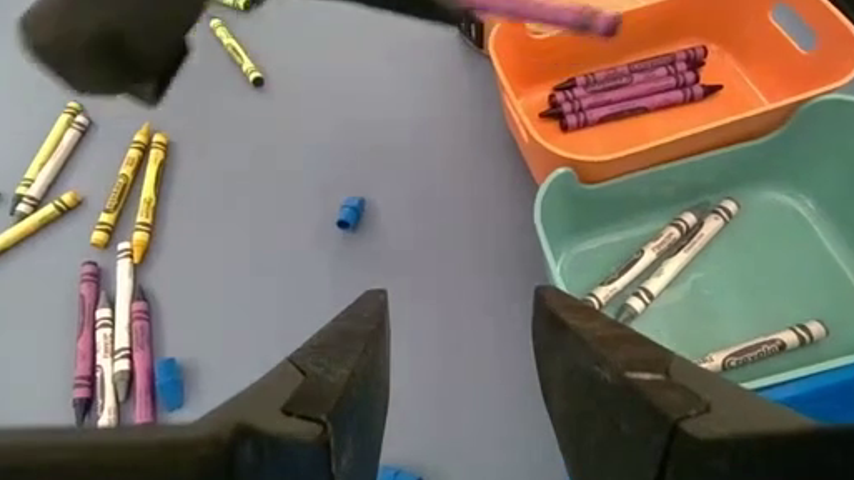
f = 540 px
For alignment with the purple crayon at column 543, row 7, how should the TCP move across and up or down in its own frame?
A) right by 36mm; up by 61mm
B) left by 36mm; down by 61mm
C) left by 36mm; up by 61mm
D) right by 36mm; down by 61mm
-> A
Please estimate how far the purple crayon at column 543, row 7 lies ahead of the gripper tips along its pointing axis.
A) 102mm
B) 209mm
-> A
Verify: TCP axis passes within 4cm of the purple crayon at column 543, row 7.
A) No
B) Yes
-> A
